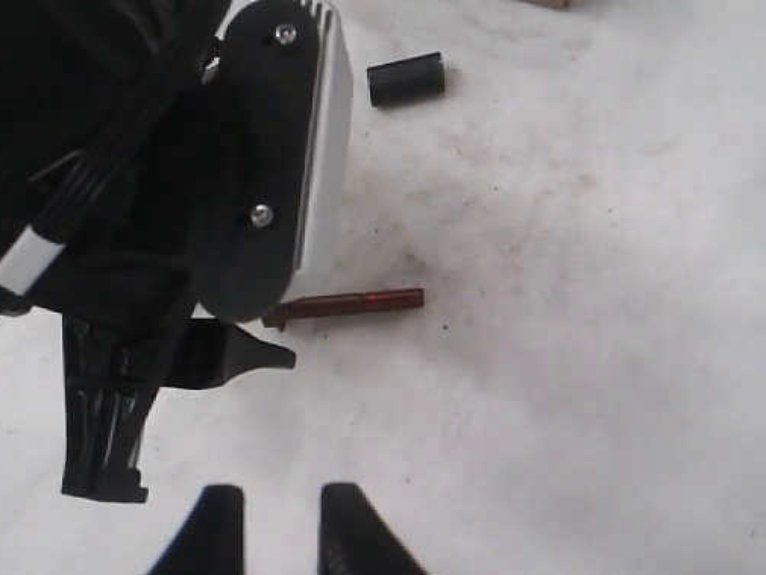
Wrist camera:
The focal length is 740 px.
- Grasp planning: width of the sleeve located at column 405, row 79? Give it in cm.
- 1.8cm
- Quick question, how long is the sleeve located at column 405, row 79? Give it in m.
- 0.034m
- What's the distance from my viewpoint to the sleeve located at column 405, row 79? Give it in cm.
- 33.5cm
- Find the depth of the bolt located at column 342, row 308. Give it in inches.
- 13.1in
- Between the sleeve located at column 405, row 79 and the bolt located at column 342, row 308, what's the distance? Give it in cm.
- 10.7cm
